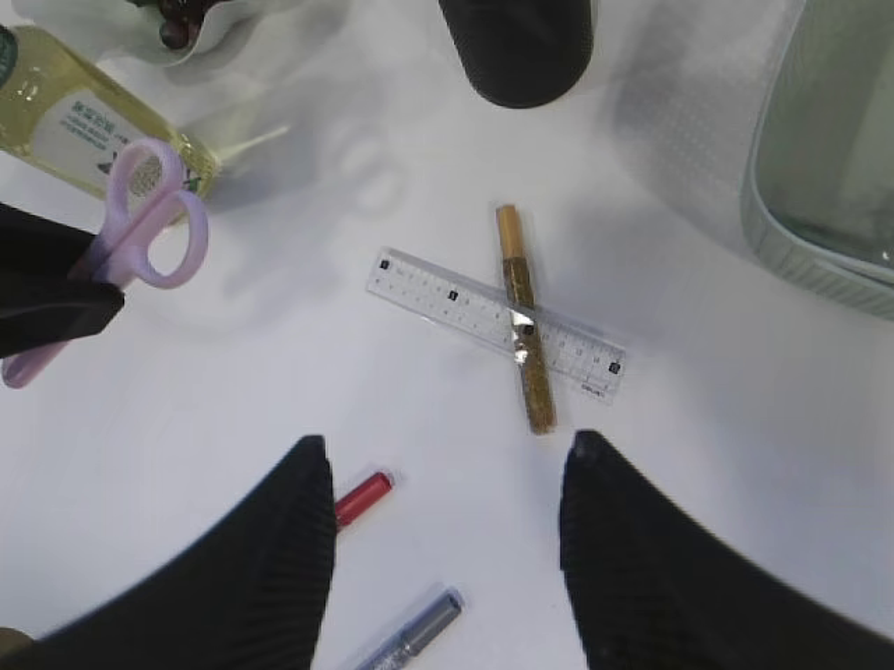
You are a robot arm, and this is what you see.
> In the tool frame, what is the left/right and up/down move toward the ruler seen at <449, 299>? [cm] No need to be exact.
right: 1, down: 9
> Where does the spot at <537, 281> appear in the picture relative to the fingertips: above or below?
above
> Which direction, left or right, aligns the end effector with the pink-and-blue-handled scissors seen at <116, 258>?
left
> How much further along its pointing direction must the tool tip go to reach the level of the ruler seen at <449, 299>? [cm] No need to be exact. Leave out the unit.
26
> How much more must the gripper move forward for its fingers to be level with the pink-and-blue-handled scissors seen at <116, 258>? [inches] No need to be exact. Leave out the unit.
6
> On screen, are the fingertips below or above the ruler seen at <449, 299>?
below
